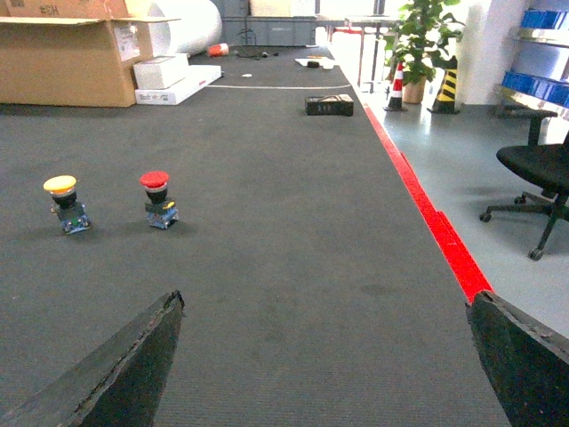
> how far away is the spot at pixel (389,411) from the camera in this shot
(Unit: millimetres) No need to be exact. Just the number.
298
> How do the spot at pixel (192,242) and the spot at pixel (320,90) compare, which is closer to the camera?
spot at pixel (192,242)
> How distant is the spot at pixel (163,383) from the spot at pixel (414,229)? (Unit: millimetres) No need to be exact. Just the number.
507
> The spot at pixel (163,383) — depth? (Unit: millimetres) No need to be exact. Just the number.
89
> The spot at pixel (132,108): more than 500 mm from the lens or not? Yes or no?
Yes.
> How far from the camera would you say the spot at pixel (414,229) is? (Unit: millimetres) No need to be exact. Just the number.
544
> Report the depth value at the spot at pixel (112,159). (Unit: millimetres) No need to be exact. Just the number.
775
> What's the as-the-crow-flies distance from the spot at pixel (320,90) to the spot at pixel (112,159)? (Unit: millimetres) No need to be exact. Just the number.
874
